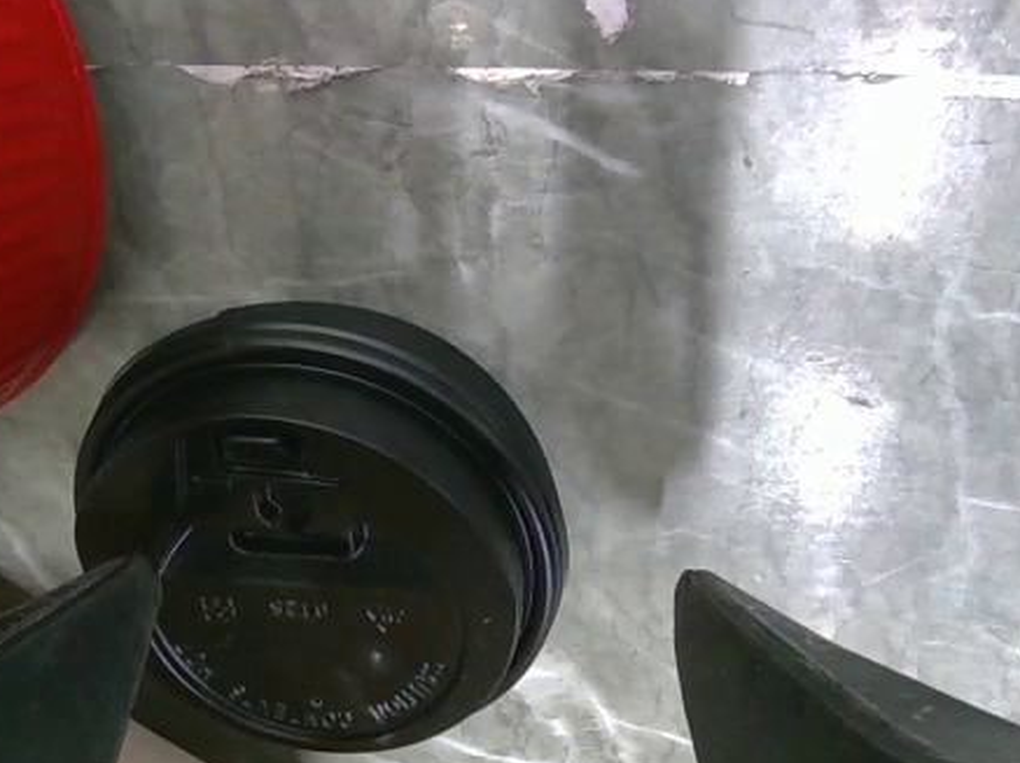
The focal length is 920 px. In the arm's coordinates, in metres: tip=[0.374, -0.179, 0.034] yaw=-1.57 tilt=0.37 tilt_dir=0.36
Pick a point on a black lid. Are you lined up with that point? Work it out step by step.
Black lid: at (334, 488)
Where the gripper would land: (413, 584)
Offset right in the picture ~ -0.012 m
Offset up in the picture ~ 0.018 m
Picture right, in the arm's axes = (cos(yaw), sin(yaw)) = (cos(-1.57), sin(-1.57)) = (0.001, -1.000)
Picture up, in the arm's axes = (-sin(yaw), cos(yaw)) = (1.000, 0.001)
Move = offset right * picture right + offset up * picture up = -0.012 * (0.001, -1.000) + 0.018 * (1.000, 0.001) = (0.018, 0.012) m
Target = tip + move = (0.374, -0.179) + (0.018, 0.012) = (0.392, -0.167) m
Length of the move = sqrt(0.018**2 + 0.012**2) = 0.022 m
Lined up (within 0.02 m)? 0.022 >= 0.02, so no
